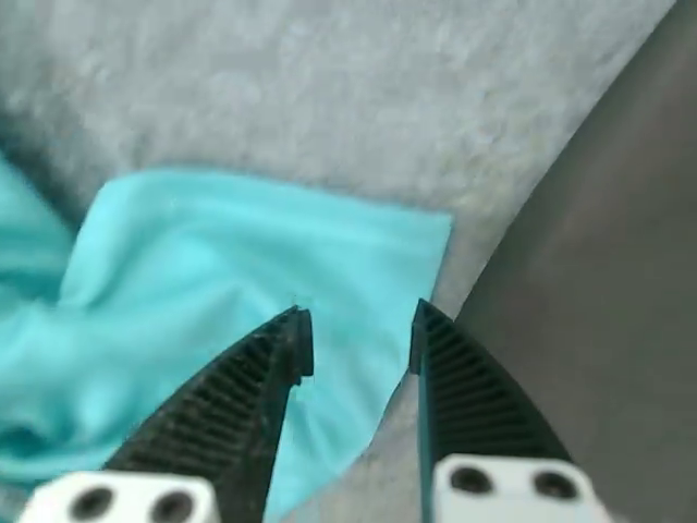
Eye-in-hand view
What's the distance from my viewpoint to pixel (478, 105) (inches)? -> Around 6 in.
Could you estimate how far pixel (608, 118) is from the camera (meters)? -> About 0.13 m.
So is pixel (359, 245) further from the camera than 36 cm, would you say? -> no
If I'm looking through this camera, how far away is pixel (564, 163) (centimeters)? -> About 14 cm from the camera.
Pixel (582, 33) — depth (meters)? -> I'd estimate 0.13 m.
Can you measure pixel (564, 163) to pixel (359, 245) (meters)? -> 0.06 m or so.
